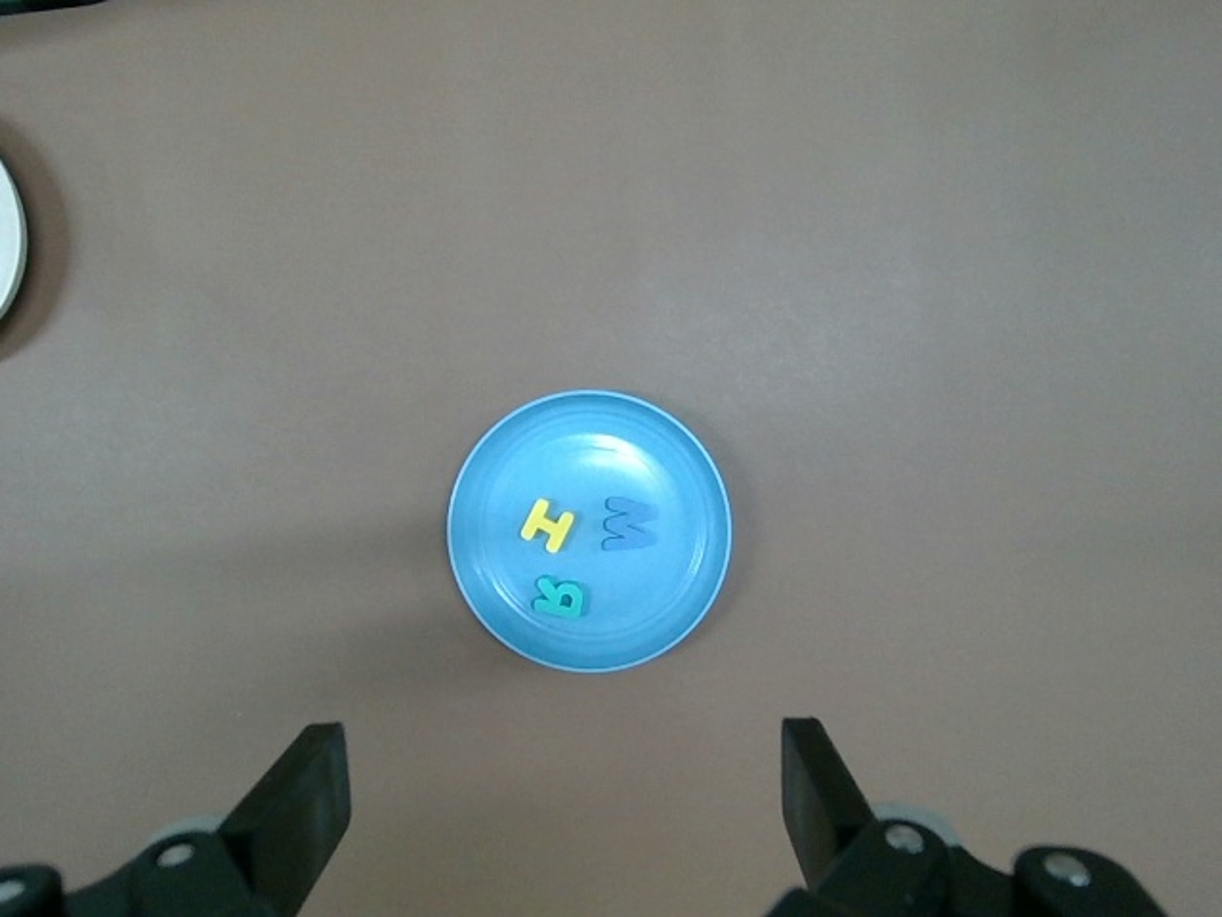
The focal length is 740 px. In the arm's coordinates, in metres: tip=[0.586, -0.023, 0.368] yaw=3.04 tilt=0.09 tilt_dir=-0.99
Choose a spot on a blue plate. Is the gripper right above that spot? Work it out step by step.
Blue plate: at (587, 505)
Spot straight below the gripper: (625, 523)
Offset right in the picture ≈ -0.027 m
Offset up in the picture ≈ 0.012 m
Picture right, in the arm's axes = (cos(yaw), sin(yaw)) = (cos(3.04), sin(3.04)) = (-0.995, 0.101)
Picture up, in the arm's axes = (-sin(yaw), cos(yaw)) = (-0.101, -0.995)
Move = offset right × picture right + offset up × picture up = -0.027 × (-0.995, 0.101) + 0.012 × (-0.101, -0.995) = (0.026, -0.015) m
Target = tip + move = (0.586, -0.023) + (0.026, -0.015) = (0.612, -0.038) m
Length of the move = √(0.026² + (-0.015)²) = 0.030 m
Lined up (within 0.02 m)? 0.030 ≥ 0.02, so no
